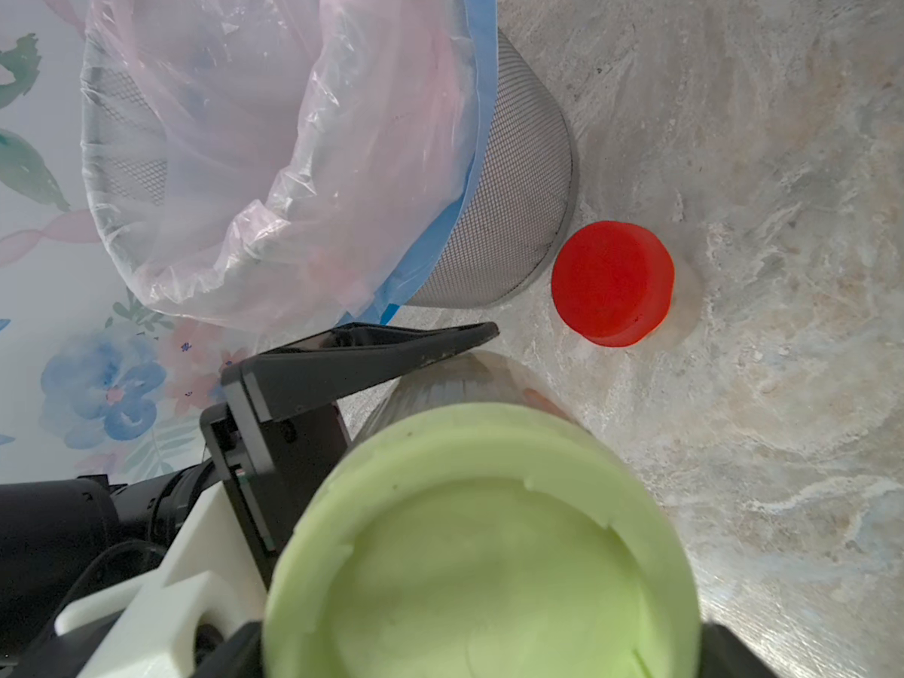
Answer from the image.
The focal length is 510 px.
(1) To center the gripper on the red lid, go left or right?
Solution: Right
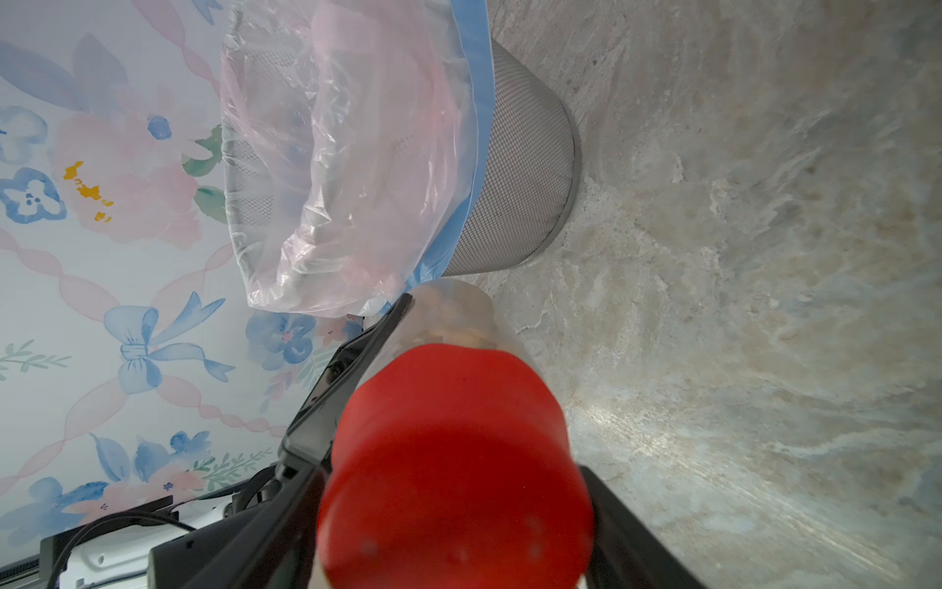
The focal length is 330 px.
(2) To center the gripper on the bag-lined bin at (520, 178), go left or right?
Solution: Right
